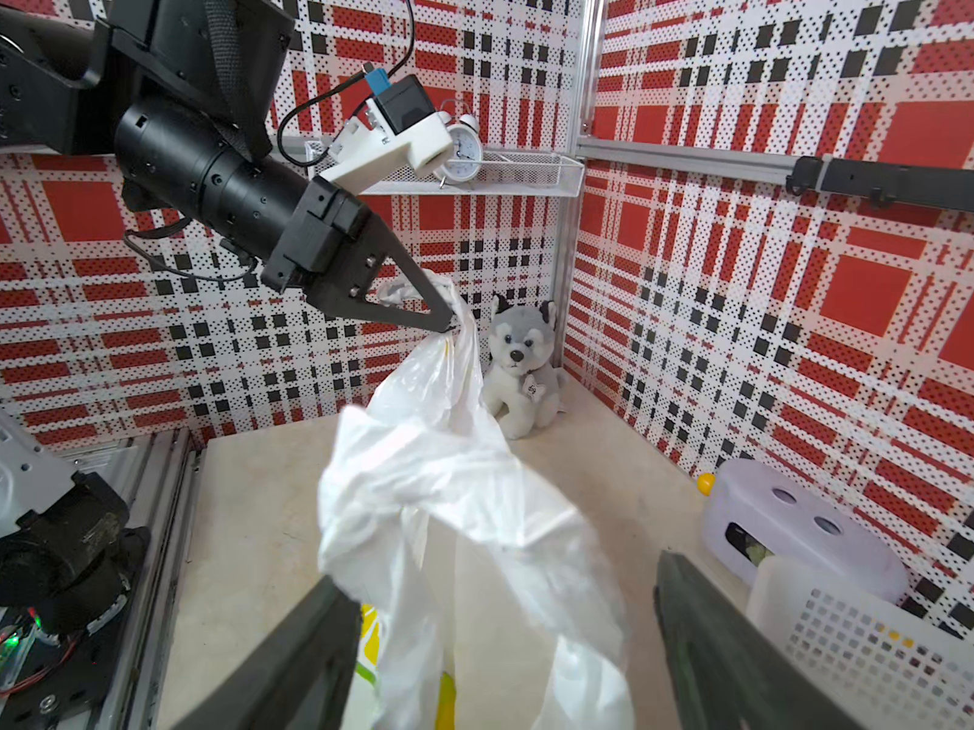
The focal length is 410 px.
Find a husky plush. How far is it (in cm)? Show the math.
Pixel: (523, 381)
Opposite edges: (518, 438), (531, 307)
Span in pixels = √((531 - 518)² + (438 - 307)²) = 132 px
Actual span ≈ 22.1 cm
Distance = focal length · actual span / span in pixels = 410 · 22.1 / 132 = 68.6 cm
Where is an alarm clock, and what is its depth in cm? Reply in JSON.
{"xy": [466, 125], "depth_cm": 62.1}
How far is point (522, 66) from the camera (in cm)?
71.7
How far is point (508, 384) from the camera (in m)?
0.720
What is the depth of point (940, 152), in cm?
38.5
